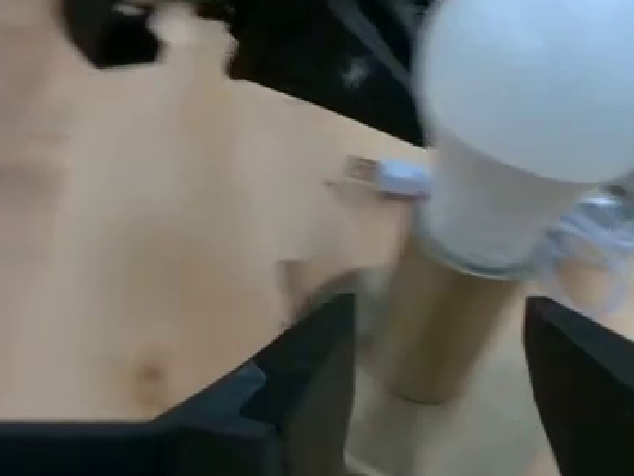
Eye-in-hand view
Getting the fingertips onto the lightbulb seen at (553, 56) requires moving 20 millimetres to the right, 49 millimetres up and 7 millimetres forward.
